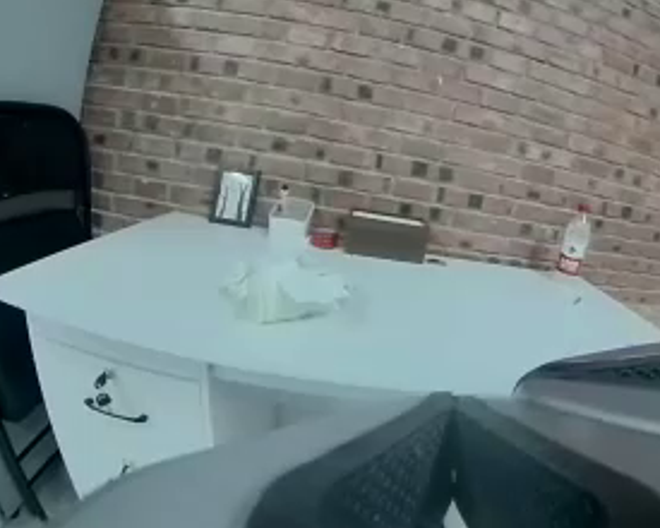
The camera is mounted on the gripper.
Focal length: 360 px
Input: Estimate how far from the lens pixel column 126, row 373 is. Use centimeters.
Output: 52.0 cm.
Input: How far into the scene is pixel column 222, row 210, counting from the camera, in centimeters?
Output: 98.0 cm.
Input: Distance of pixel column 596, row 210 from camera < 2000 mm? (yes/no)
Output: Yes.
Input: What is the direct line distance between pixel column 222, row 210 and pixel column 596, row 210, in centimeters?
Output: 109.9 cm.
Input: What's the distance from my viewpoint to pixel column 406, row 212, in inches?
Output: 38.2 in.
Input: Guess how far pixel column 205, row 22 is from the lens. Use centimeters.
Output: 87.8 cm.
